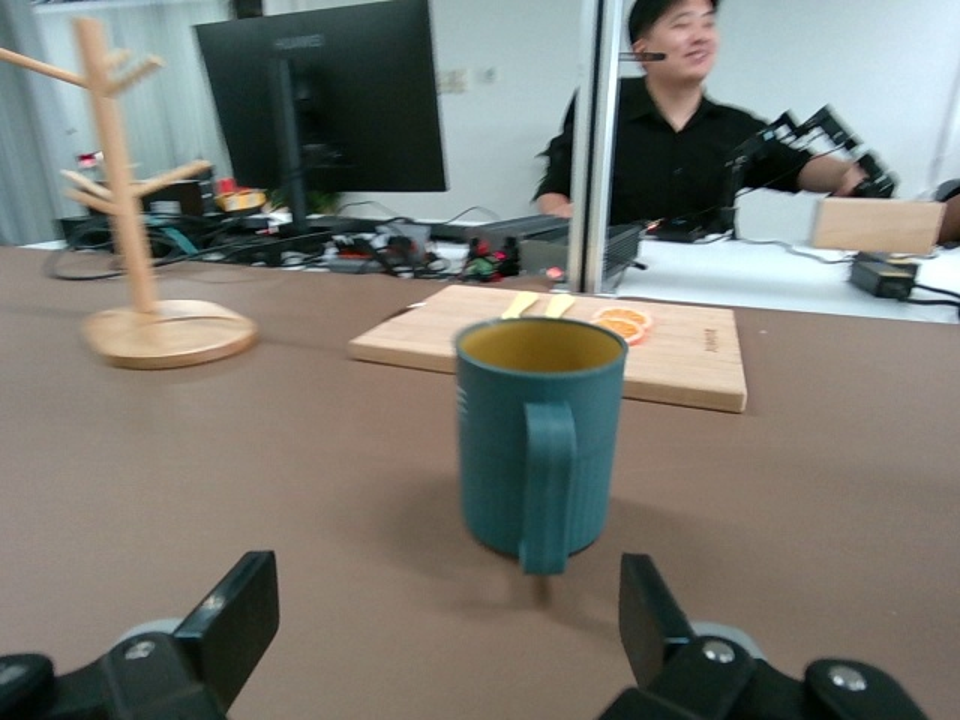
Find the gripper displacement, left-right and up-down in the camera view, that aligns it with the cup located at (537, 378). Use centimetres.
Answer:
right 3; up 5
Estimate the camera's range to the cup. Use centimetres. Just the number.
Answer:
24
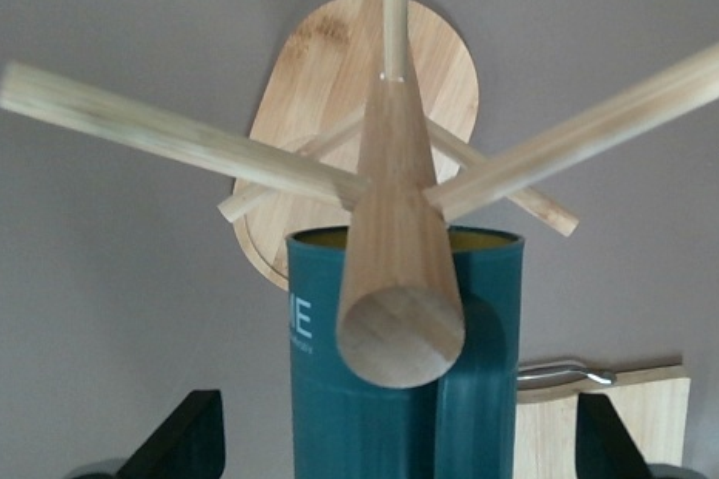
Find the gripper displacement, left-right and up-down in the camera view, that aligns it with the cup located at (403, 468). Use centimetres.
Answer:
right 0; down 1
Estimate the camera's range to the cup. Use centimetres. Just the number.
Answer:
16
